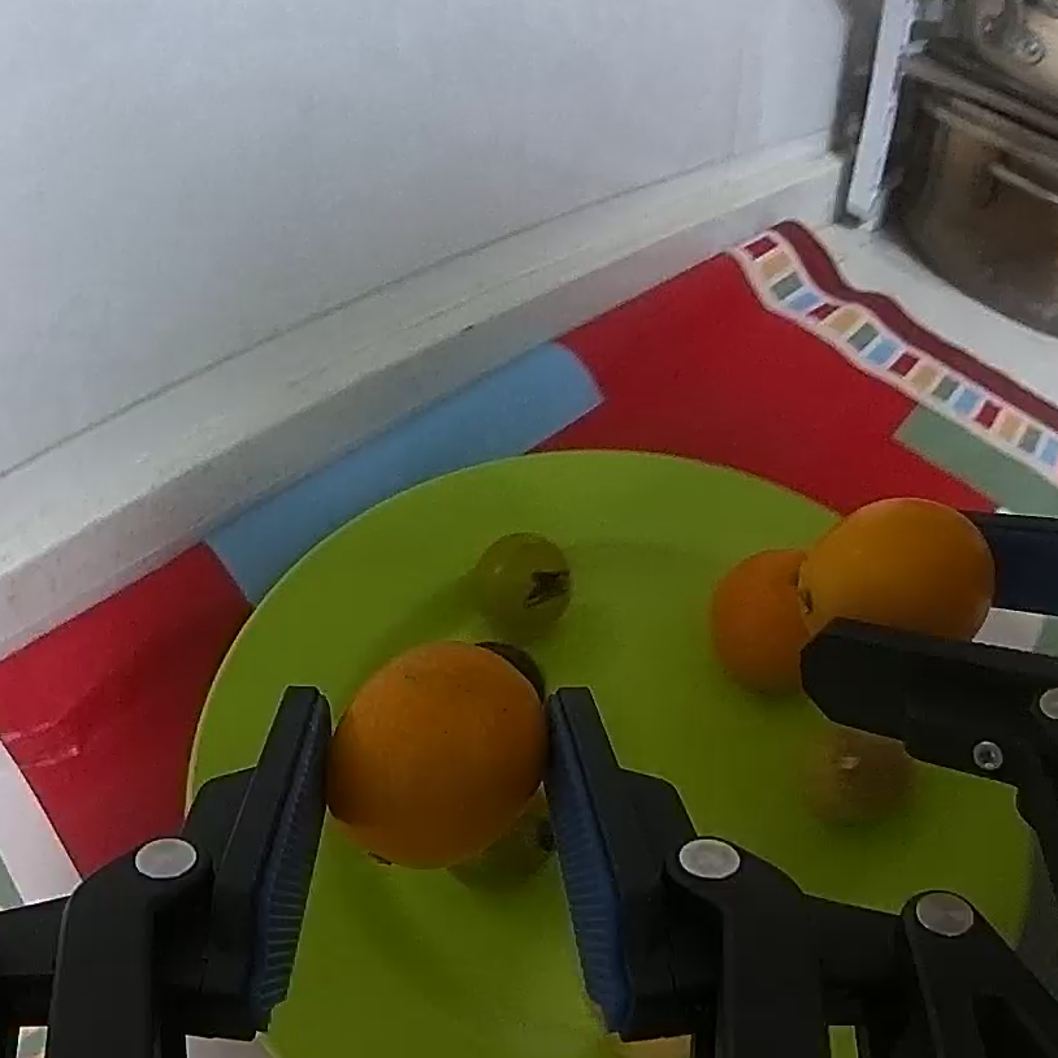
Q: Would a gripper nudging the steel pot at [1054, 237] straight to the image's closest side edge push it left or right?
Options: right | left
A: right
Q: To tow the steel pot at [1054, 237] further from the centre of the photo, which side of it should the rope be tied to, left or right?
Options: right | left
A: right
